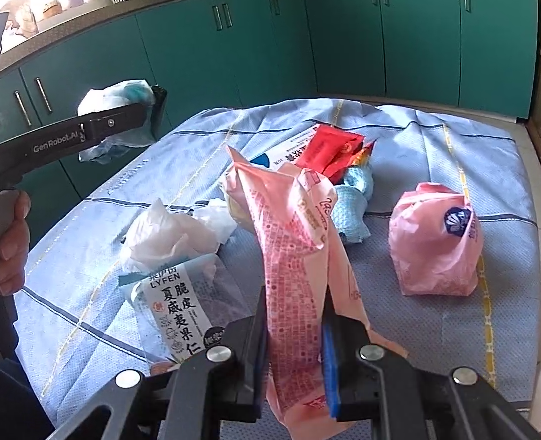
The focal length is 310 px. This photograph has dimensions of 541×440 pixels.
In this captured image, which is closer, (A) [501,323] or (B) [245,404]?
(B) [245,404]

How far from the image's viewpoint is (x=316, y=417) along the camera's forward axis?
9.9cm

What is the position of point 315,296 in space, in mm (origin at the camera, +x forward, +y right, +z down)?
(93, 14, 24)

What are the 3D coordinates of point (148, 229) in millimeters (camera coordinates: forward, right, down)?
(199, -84, 6)

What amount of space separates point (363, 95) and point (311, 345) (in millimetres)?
1783

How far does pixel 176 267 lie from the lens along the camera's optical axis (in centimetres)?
18.7

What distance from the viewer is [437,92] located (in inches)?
54.20

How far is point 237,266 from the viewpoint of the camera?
0.25m

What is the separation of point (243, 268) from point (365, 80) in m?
1.64

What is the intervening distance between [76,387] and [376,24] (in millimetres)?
1746

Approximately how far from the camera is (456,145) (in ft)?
1.00

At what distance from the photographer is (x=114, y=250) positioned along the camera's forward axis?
0.29 metres

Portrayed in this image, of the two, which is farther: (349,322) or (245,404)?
(349,322)

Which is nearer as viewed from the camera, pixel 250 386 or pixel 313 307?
pixel 250 386

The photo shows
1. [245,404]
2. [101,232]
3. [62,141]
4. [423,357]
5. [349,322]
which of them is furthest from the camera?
[101,232]

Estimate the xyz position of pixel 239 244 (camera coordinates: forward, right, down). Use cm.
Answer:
(26.4, -2.6, 2.1)

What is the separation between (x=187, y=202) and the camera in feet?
1.10

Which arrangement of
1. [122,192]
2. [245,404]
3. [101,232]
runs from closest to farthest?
[245,404] < [101,232] < [122,192]

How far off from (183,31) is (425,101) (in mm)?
1298

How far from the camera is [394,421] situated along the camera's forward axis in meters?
0.05

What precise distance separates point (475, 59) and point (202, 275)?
5.420 ft

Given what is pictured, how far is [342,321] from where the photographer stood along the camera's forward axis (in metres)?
0.09

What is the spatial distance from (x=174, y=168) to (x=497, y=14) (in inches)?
62.56
